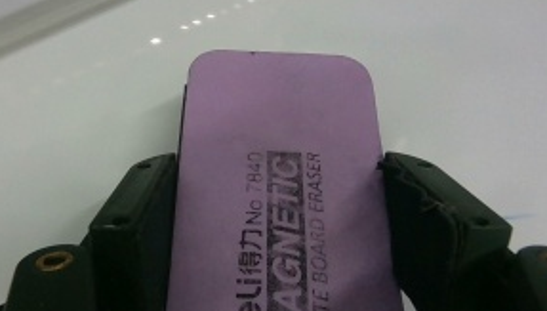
> the depth at the purple eraser at (284, 229)? [cm] Leave out the unit.
8.4
> the depth at the surface at (395, 159)? [cm] Leave out the unit.
9.3
> the depth at the surface at (98, 182)? [cm] Leave out the unit.
12.3
> the depth at the surface at (132, 84)? [cm] Leave out the unit.
14.0
> the depth at the surface at (71, 149)? [cm] Leave out the unit.
12.7
> the depth at the surface at (443, 77)? [cm] Leave out the unit.
15.5
> how far away is the surface at (111, 18) from the camera in this shot
[cm] Leave out the unit.
15.3
